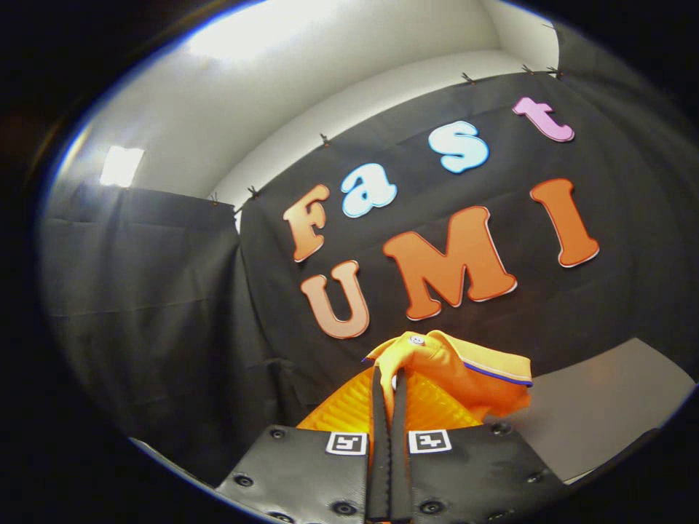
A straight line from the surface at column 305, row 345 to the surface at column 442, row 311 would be 0.679 m long.
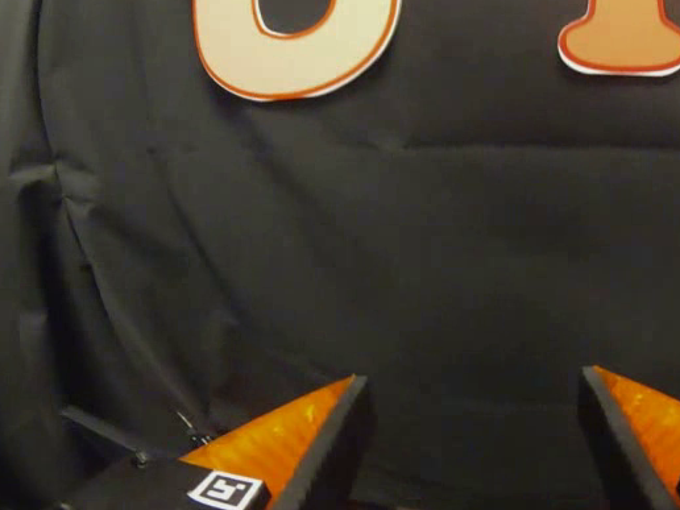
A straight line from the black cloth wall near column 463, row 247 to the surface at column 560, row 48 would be 0.235 m long.
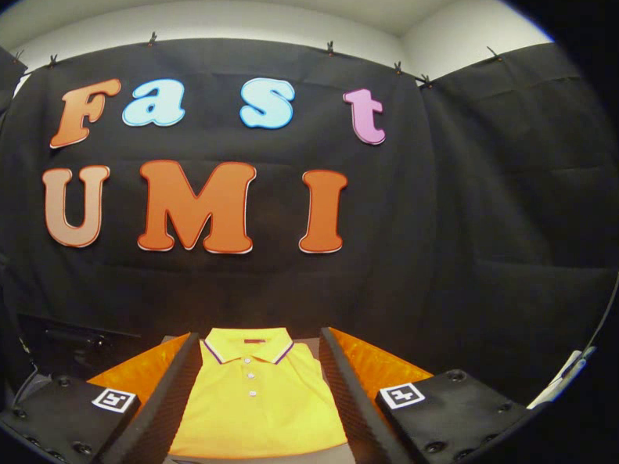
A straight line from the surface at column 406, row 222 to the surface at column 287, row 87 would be 0.807 m long.
